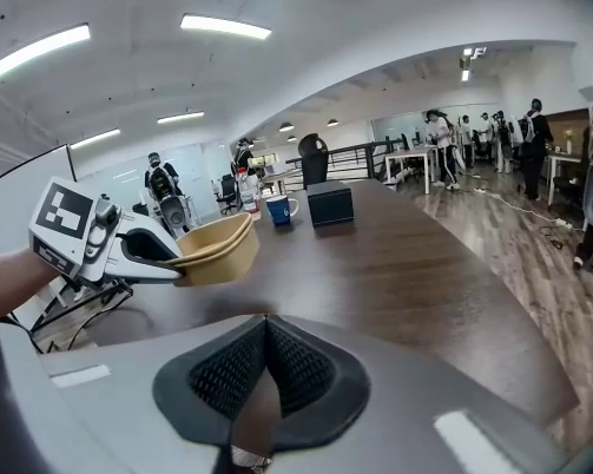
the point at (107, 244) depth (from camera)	15 cm
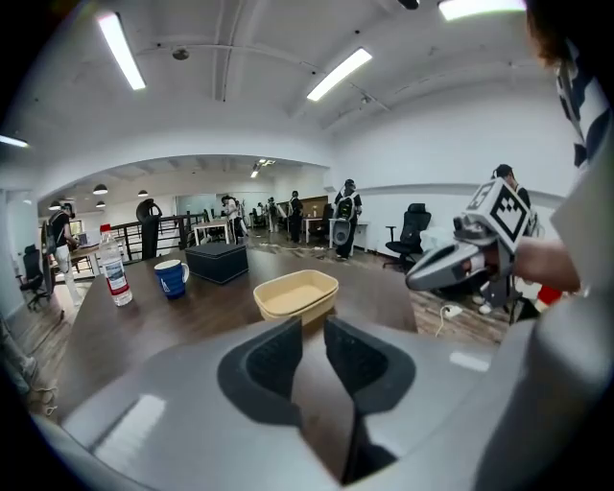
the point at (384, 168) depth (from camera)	261 cm
